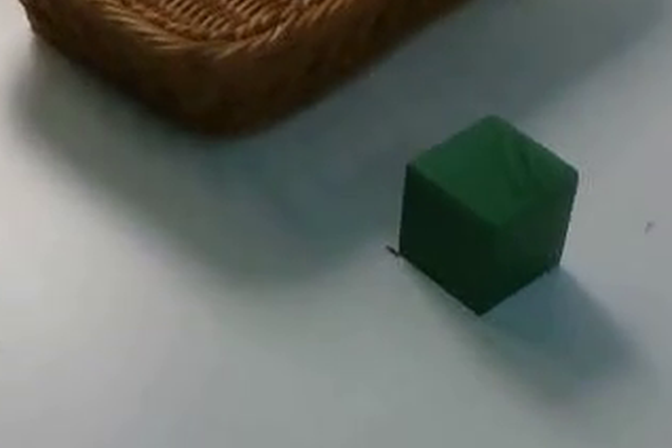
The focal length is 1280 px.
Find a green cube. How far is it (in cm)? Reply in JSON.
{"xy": [491, 191], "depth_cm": 50.4}
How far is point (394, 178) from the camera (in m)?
0.585
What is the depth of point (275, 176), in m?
0.584
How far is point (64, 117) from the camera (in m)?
0.607
